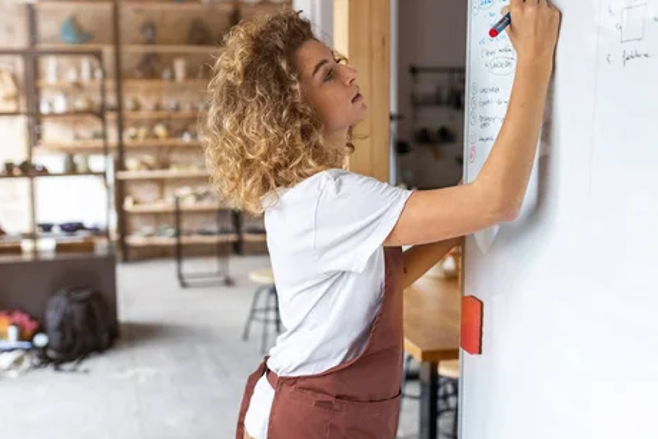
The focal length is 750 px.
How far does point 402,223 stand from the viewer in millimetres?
1200

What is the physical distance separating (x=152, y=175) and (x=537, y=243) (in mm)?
6458

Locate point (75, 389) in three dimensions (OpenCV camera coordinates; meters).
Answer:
(-1.36, 0.91, 3.99)

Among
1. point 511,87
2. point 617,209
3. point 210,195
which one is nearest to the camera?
point 617,209

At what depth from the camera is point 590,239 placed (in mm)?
1136

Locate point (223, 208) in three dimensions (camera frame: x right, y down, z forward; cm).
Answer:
(-107, -12, 758)

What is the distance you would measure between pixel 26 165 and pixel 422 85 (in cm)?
306

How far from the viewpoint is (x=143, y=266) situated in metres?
7.24

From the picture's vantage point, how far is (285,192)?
4.33 ft

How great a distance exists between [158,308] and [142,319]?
323 millimetres

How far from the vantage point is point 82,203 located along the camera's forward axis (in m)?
7.36

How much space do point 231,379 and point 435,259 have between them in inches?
110

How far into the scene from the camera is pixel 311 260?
132 centimetres

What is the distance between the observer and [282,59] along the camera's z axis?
52.1 inches

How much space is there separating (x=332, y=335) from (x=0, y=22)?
675 cm

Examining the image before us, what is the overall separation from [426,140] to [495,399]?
4652 millimetres

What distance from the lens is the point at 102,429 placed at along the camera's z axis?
3.49 metres

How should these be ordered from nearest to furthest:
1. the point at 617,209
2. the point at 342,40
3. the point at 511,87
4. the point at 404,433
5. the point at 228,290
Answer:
1. the point at 617,209
2. the point at 511,87
3. the point at 342,40
4. the point at 404,433
5. the point at 228,290

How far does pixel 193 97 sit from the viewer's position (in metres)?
7.66

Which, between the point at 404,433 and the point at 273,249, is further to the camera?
the point at 404,433

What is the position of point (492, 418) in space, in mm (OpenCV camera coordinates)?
(316, 383, 1468)

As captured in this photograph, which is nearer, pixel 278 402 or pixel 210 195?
pixel 278 402

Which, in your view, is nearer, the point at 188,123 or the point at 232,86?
the point at 232,86
